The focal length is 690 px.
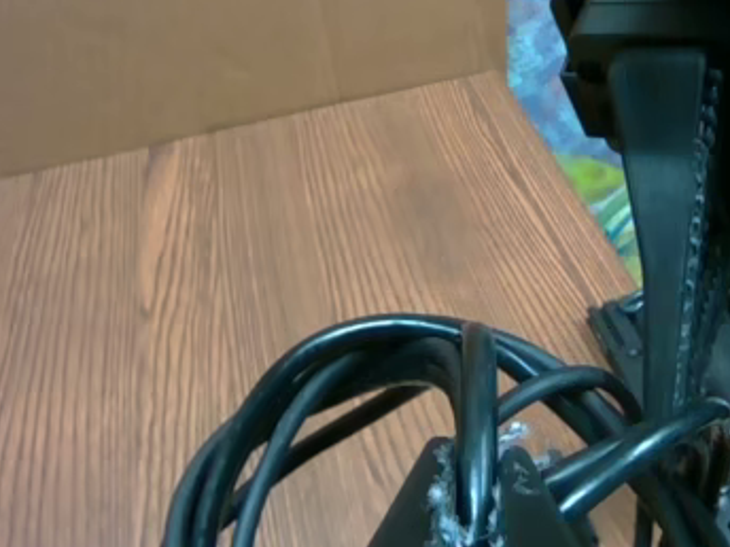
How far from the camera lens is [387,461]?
0.521m

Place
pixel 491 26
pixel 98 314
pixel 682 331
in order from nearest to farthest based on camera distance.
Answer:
pixel 682 331, pixel 98 314, pixel 491 26

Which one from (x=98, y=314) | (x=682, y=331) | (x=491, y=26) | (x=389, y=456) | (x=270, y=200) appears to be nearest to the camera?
(x=682, y=331)

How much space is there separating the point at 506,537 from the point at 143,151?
828 millimetres

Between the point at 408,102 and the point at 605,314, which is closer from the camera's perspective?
the point at 605,314

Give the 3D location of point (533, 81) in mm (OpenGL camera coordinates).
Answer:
(222, 253, -876)

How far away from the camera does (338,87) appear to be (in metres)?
0.824

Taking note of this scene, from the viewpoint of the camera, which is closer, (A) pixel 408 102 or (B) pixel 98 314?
(B) pixel 98 314

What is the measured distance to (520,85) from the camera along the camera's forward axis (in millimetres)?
878

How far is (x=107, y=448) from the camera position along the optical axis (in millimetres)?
575

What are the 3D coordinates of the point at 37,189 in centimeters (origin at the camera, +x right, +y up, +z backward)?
(-34.8, 9.3, -81.5)

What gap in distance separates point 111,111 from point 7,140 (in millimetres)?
110

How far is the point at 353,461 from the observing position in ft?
1.728

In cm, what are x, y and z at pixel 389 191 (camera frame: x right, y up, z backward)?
(2.7, 8.5, -72.0)

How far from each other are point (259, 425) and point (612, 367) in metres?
0.444

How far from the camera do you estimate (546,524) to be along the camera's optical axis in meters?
0.068

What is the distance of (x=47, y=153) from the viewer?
0.823 m

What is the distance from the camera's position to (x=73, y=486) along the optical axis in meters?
0.558

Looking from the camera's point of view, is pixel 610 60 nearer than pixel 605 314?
Yes

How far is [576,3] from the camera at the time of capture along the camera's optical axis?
148mm

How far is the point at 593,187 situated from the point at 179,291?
0.663 m

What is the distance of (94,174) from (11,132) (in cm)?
8.9

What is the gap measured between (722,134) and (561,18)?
0.046 meters
